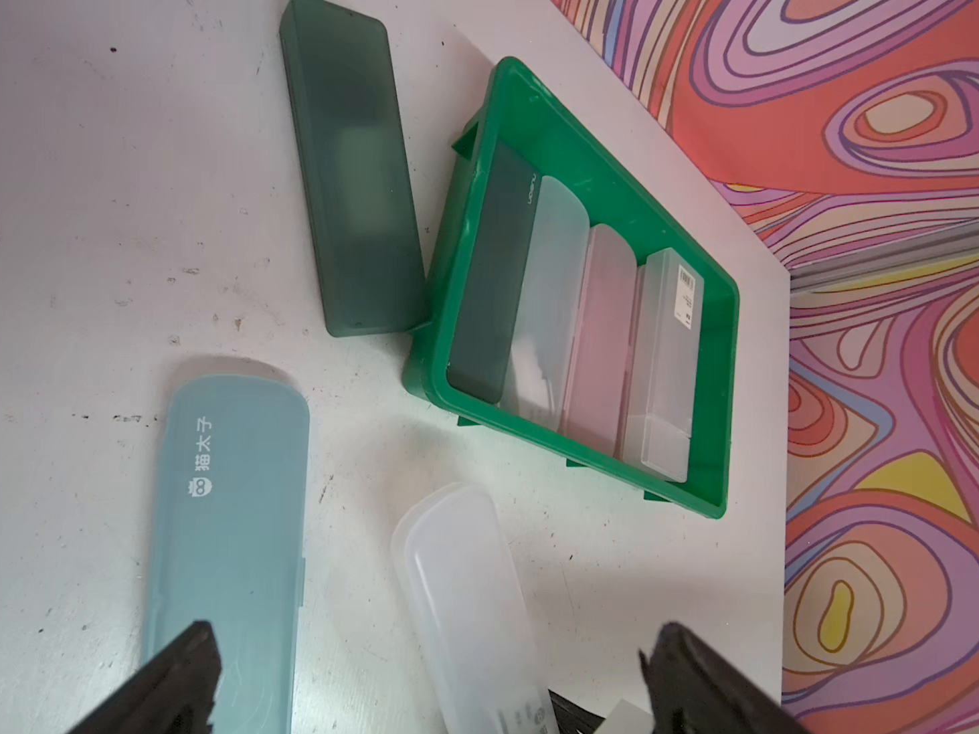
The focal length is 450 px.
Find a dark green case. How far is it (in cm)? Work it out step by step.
Location: (334, 40)
Edge pixels: (302, 172), (406, 156)
Size in pixels = √((406 − 302)² + (172 − 156)²) = 105 px
Actual size ≈ 7.1 cm
Depth = focal length × actual size / size in pixels = 450 × 7.1 / 105 = 30.4 cm
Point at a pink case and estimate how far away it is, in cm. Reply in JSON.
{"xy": [601, 336], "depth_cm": 42.2}
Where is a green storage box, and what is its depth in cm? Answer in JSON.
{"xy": [521, 115], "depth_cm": 35.2}
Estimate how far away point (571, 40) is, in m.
0.469
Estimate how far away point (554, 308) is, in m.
0.387
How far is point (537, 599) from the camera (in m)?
0.380
